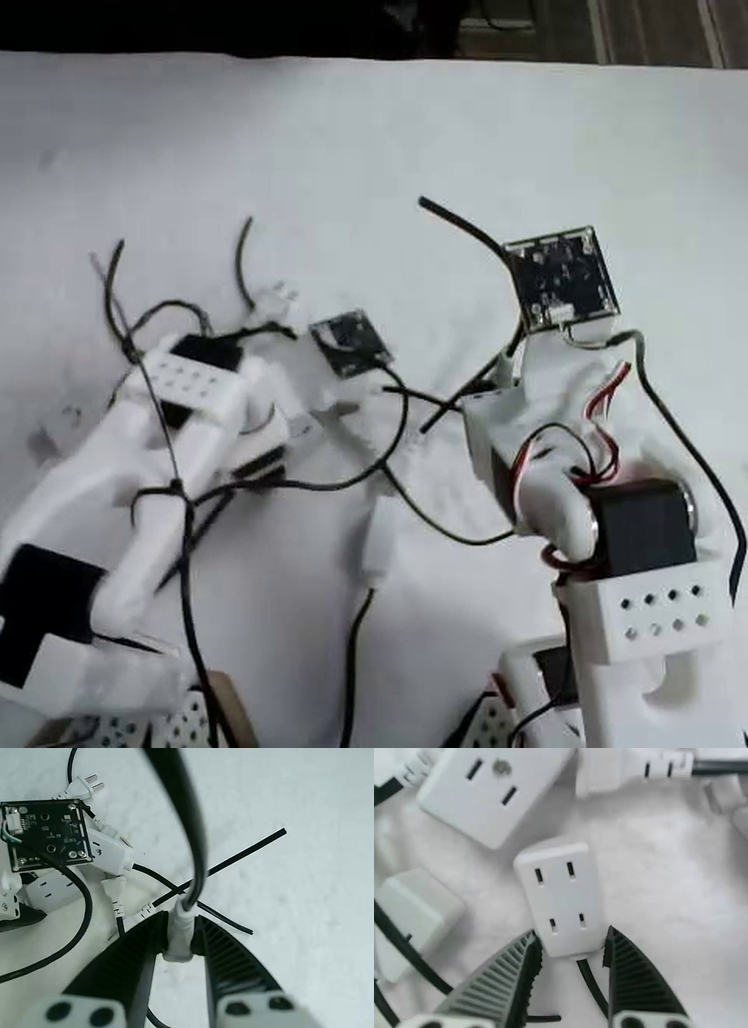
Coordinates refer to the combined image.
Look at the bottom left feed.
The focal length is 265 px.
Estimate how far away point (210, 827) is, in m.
0.277
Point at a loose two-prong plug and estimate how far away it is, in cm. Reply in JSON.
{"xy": [82, 789], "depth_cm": 27.2}
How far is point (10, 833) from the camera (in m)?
0.170
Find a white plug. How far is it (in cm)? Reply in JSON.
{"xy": [178, 937], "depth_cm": 12.4}
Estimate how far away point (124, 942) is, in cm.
10.9
